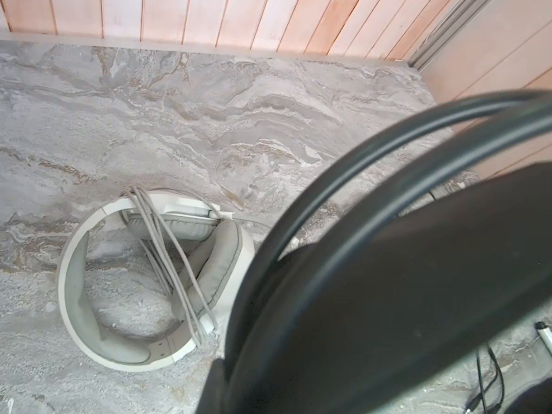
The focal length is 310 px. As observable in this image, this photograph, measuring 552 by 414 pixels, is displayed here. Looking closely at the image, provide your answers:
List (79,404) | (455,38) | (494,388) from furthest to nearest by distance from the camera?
(455,38)
(494,388)
(79,404)

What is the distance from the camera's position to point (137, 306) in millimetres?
357

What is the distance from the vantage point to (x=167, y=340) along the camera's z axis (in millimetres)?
344

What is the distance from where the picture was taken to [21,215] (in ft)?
1.104

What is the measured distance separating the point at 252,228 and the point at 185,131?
0.589ft

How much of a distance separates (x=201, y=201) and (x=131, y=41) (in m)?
0.359

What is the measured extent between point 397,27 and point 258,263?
837 mm

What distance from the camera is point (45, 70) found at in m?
0.416

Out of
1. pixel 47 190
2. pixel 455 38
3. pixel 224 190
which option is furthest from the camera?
pixel 455 38

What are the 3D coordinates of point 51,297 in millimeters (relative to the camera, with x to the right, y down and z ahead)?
(-251, 95, 321)

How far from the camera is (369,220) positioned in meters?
0.063

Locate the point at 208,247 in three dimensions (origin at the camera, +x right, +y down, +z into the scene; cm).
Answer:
(-7.5, 4.1, 33.1)

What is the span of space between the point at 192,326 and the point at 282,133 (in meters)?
0.356

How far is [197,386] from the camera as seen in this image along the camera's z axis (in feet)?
1.161

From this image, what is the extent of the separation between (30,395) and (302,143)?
19.53 inches

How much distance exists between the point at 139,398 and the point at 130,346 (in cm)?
5.8

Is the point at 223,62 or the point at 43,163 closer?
the point at 43,163

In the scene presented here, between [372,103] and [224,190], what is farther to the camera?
[372,103]

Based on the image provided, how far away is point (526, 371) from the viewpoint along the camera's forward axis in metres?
0.578

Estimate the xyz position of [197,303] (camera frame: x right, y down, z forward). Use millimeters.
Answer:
(-80, 91, 308)

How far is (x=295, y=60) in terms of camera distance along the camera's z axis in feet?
2.159

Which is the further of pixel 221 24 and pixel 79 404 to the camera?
pixel 221 24

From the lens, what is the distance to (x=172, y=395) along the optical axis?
340 mm
